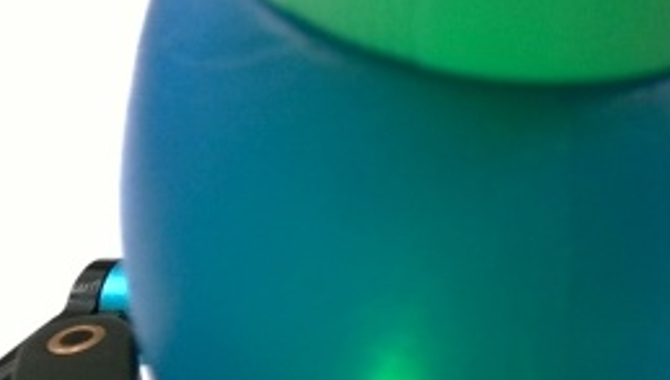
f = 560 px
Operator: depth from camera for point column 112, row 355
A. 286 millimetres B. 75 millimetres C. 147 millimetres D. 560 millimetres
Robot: B
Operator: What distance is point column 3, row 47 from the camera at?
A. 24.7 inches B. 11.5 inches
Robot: B
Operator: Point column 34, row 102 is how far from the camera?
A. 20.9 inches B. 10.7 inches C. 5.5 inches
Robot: B
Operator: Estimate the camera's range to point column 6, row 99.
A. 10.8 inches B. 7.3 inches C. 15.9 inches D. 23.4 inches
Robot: A
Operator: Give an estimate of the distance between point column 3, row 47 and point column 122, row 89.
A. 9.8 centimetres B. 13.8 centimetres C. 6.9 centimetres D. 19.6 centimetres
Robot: C
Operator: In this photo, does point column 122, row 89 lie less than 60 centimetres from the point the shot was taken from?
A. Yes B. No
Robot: A
